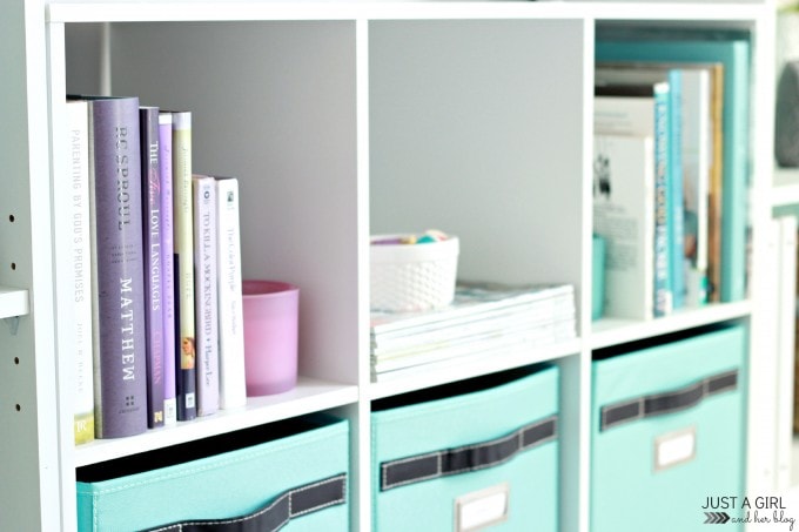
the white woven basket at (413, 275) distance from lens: 1.7 meters
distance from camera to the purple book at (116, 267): 1.5 meters
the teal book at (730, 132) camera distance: 2.0 meters
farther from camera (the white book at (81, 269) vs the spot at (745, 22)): the spot at (745, 22)
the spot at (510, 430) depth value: 1.8 meters
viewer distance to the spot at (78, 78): 1.8 meters
